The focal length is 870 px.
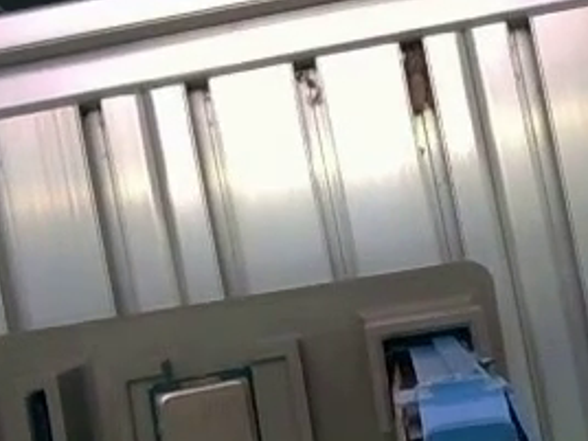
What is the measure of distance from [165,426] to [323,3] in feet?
0.536

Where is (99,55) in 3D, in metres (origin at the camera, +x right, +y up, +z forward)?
(-0.071, 0.061, 0.335)

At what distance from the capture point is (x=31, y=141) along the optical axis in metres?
0.330

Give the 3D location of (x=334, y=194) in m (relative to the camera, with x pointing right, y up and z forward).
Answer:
(0.016, 0.010, 0.323)

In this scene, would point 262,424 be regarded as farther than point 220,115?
No

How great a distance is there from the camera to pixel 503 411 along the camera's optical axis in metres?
0.156

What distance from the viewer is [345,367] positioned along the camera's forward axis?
0.306 metres

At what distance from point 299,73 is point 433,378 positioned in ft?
0.557

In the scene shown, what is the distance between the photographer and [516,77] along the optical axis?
0.317 metres

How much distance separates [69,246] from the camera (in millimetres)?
328

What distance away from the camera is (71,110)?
32.9 centimetres

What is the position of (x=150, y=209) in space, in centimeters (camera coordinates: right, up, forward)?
(-5.1, 0.4, 32.5)

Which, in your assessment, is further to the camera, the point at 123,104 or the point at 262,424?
the point at 123,104

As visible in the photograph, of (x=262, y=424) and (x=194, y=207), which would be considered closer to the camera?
(x=262, y=424)

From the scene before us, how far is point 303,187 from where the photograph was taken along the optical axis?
0.320 metres

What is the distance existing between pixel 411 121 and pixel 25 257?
0.490 feet

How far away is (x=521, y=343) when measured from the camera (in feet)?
1.017

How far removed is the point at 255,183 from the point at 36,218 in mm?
81

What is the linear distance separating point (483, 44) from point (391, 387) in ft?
0.430

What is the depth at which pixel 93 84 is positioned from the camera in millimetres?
328
